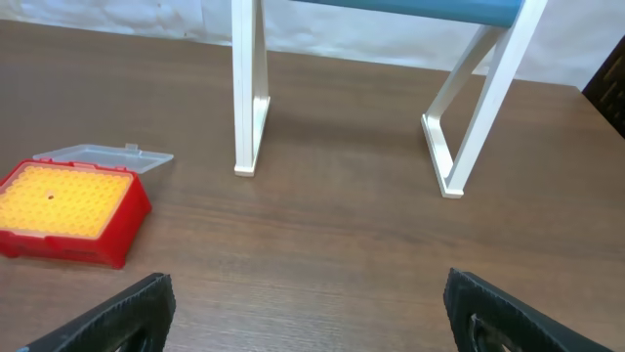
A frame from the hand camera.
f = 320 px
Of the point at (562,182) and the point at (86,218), the point at (562,182) is lower.
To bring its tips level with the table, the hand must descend 24.2 cm.
